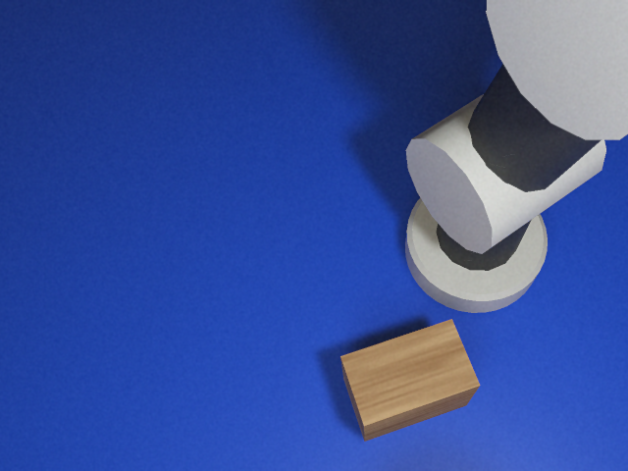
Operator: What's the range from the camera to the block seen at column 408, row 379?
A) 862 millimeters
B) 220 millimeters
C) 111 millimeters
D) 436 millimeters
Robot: D
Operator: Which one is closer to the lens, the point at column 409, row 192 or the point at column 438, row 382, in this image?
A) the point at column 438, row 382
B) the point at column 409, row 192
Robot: A
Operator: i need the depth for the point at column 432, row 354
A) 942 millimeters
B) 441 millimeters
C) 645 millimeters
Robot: B
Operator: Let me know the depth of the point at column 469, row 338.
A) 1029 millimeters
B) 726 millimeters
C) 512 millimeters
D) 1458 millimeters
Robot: C
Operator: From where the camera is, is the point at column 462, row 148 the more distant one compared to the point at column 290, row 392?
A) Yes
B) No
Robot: B
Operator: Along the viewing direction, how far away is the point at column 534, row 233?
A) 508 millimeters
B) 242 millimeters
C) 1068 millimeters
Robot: A
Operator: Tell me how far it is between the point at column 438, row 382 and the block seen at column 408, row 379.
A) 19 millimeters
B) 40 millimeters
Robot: A
